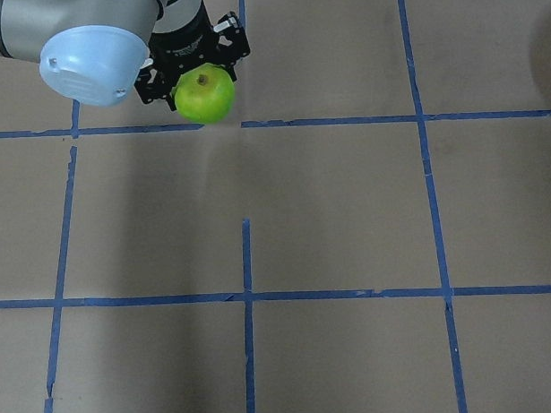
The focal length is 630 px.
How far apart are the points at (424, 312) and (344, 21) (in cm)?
43.2
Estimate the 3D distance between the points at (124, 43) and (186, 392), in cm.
45.7
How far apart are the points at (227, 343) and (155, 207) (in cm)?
19.9
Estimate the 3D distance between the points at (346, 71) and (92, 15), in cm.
50.7
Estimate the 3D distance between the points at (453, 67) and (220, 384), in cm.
54.0
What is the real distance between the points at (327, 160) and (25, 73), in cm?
46.7
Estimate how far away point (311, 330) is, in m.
0.77
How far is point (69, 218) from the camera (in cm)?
84.2
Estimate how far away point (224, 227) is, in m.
0.83
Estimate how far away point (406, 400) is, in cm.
72.5
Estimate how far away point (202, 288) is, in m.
0.80
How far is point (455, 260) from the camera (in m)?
0.79
